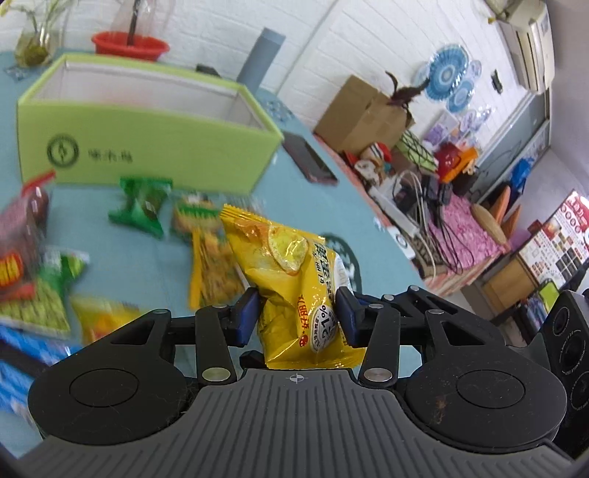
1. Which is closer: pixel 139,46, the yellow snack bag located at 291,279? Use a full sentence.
Of pixel 139,46 and the yellow snack bag located at 291,279, the lower depth value goes to the yellow snack bag located at 291,279.
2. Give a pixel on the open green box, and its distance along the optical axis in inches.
147,121, 7.8 in
